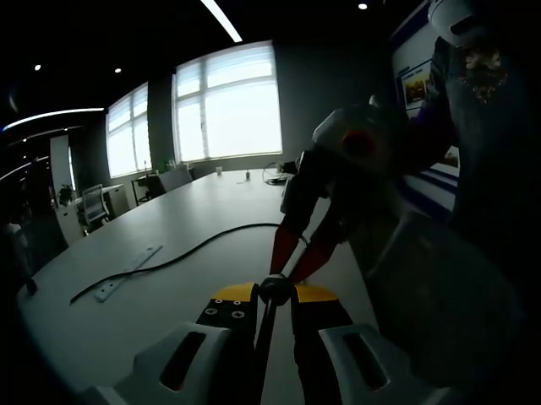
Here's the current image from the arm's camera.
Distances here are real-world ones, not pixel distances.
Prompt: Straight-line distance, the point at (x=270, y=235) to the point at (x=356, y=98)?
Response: 227.2 cm

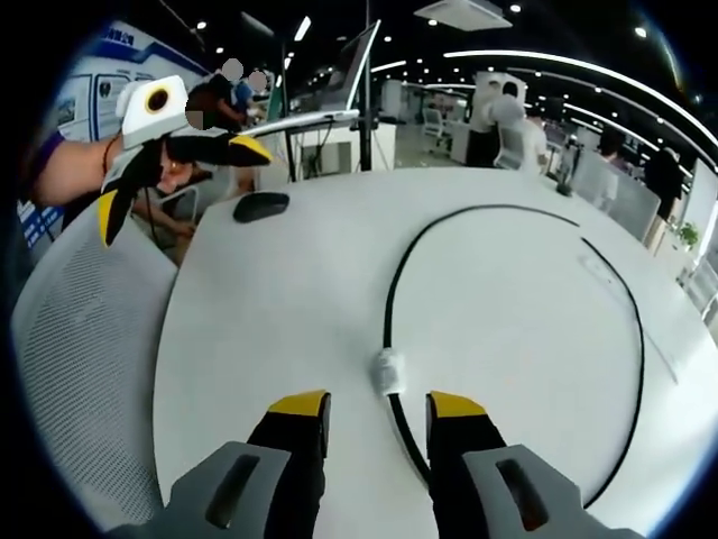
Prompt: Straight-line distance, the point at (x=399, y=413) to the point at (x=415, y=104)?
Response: 576.4 cm

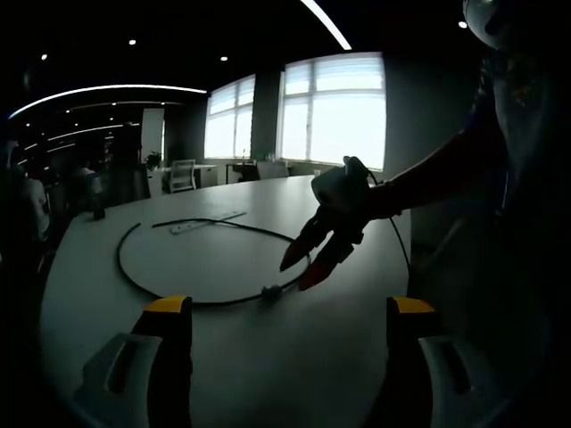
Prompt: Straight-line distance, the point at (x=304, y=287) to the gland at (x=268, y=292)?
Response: 5.8 cm

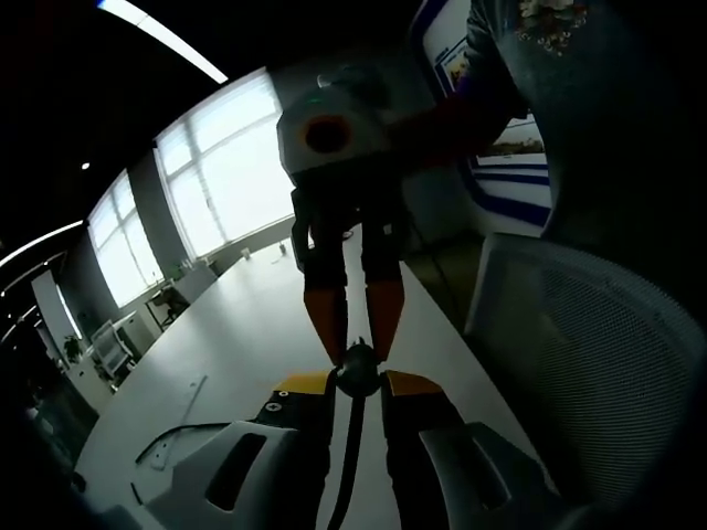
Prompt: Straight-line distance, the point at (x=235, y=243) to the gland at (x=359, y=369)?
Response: 271.7 cm

